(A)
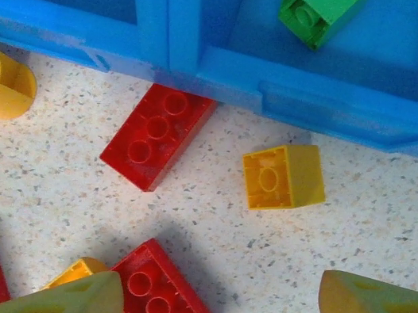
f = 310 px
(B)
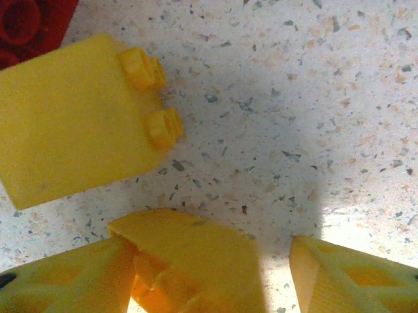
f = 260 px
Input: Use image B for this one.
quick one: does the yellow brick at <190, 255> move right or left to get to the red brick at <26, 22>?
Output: left
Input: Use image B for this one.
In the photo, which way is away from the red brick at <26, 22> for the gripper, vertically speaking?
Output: down
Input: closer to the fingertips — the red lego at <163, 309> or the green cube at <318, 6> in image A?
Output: the red lego
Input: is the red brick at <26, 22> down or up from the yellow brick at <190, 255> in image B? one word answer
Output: up
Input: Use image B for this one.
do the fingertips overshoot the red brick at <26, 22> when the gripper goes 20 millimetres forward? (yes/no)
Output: yes
